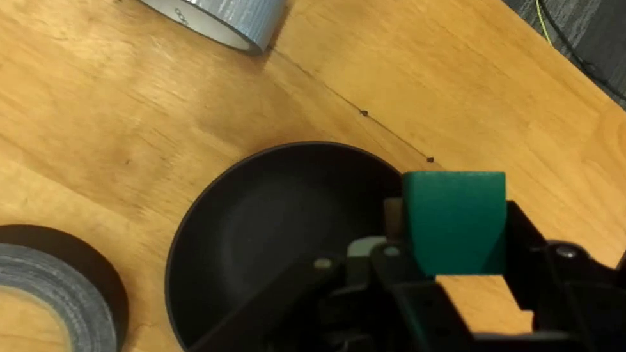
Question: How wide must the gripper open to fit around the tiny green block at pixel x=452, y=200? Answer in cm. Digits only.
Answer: 3.2

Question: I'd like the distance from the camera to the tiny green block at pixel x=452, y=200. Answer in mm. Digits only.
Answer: 150

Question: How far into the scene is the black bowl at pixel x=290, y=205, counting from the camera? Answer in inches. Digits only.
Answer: 13.5

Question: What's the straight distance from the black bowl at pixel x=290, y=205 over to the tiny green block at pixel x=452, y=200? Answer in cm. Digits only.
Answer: 21.2

